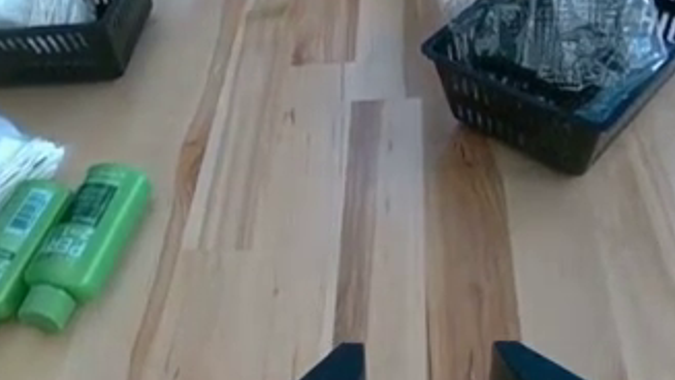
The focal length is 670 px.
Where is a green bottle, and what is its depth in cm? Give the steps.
Position in the image: (75, 261)
Edge pixels: (35, 326), (132, 167)
Apparent size = √((132 − 35)² + (326 − 167)²) = 186 px
Physical size ≈ 9.8 cm
Distance = focal length × physical size / apparent size = 670 × 9.8 / 186 = 35.3 cm
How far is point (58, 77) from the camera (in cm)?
45.1
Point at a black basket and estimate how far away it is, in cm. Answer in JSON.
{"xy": [52, 54], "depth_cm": 43.5}
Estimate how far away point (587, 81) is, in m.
0.340
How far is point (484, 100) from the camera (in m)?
0.357
